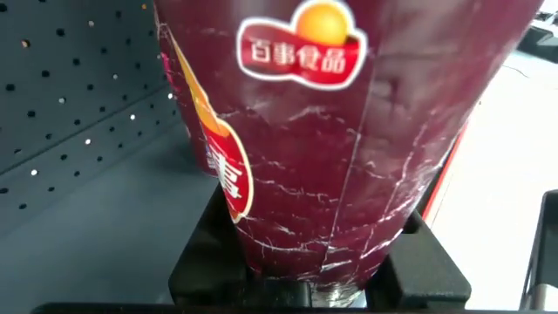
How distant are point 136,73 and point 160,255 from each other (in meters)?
0.175

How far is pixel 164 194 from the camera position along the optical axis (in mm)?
287

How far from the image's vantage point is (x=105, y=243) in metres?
0.250

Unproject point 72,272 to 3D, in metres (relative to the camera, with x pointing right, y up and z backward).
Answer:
(-0.169, -0.092, -0.231)

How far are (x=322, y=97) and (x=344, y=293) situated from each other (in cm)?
6.1

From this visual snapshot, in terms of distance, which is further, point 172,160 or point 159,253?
point 172,160

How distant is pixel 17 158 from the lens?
0.754ft

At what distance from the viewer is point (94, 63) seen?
0.243 meters

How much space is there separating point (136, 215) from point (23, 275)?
9.3 centimetres

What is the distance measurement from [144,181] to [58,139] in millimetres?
82

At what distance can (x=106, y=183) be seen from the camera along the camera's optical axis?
0.291m

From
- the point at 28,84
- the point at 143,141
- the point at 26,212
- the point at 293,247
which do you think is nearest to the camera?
the point at 293,247

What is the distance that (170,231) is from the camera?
10.21 inches

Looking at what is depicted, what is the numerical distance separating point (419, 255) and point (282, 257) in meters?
0.037

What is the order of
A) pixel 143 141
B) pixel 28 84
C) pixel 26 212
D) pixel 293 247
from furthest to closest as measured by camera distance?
pixel 143 141, pixel 26 212, pixel 28 84, pixel 293 247

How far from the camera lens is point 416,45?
0.032 m

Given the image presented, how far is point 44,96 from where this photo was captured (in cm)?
22.4

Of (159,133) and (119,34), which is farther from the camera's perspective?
(159,133)

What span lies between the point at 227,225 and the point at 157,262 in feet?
0.631

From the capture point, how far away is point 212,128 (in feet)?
0.156

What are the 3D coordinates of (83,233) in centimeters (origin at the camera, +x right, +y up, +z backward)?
(-17.7, -6.6, -25.5)

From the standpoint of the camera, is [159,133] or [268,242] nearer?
[268,242]

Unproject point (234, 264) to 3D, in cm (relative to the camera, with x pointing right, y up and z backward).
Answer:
(-1.1, -2.6, -7.1)
